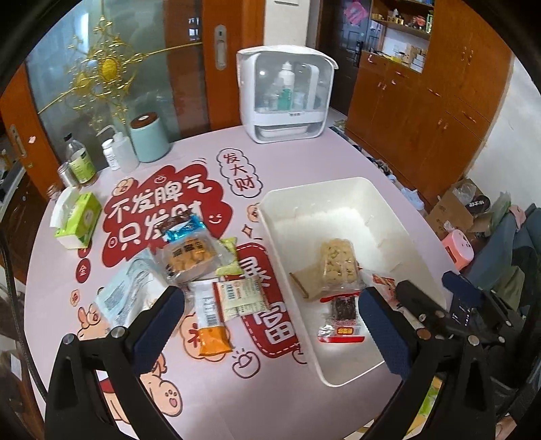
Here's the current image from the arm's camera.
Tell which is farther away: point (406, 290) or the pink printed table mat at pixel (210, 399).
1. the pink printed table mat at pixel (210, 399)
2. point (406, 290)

1.

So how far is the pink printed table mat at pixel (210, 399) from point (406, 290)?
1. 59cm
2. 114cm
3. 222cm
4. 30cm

4.

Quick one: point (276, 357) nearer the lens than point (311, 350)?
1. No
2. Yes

1.

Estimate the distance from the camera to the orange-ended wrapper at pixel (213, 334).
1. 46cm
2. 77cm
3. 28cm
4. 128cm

3.

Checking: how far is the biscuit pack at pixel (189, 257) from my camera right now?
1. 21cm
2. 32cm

2.

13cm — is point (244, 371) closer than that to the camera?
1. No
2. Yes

1.

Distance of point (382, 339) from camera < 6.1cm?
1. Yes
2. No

2.

